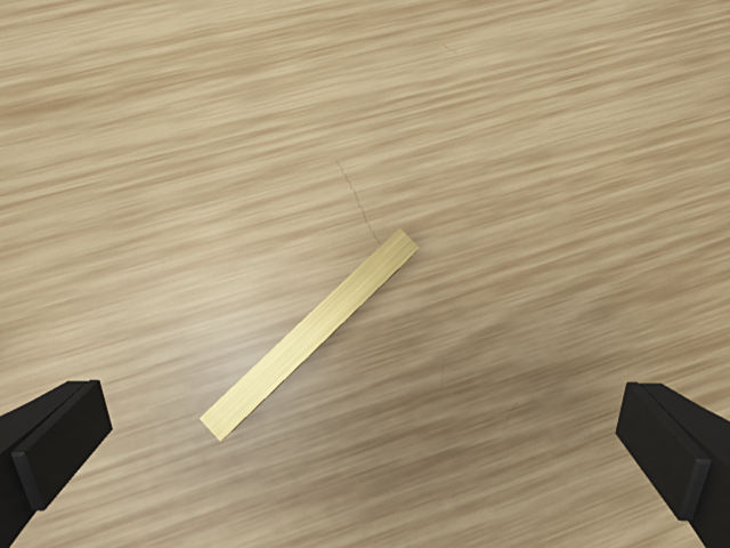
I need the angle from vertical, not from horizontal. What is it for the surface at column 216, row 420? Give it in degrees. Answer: 90°
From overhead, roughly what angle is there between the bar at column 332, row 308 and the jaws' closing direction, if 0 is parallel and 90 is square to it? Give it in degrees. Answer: 44°
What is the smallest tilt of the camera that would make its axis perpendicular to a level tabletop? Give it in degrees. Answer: 10°
